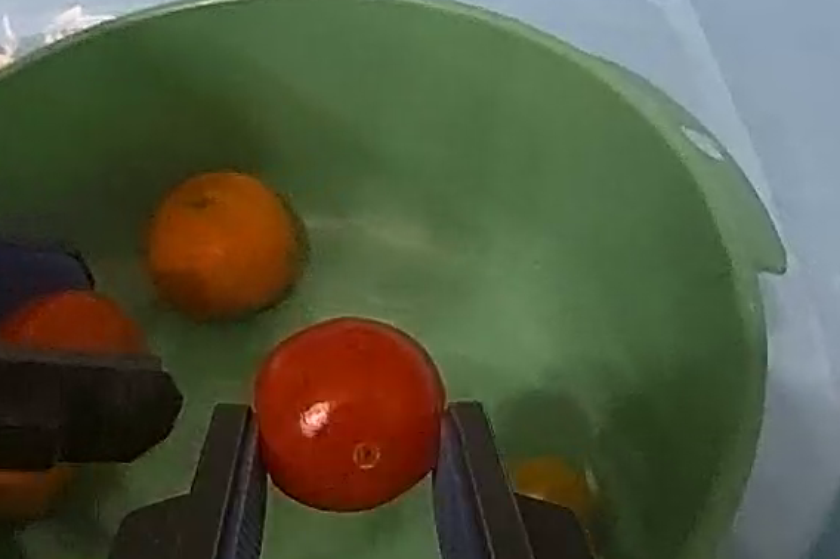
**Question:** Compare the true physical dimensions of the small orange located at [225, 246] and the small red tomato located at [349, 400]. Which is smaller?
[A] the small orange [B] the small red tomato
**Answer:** [B] the small red tomato

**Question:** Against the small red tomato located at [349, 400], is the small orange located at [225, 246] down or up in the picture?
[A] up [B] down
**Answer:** [A] up

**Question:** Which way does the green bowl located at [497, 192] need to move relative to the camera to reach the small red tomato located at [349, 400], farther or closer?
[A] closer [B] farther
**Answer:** [A] closer

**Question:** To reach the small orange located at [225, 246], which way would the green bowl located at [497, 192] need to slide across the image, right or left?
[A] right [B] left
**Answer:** [B] left

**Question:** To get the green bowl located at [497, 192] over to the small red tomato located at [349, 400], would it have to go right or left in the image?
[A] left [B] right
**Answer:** [A] left

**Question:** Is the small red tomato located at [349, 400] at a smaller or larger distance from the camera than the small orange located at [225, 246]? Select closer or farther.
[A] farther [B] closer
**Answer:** [B] closer

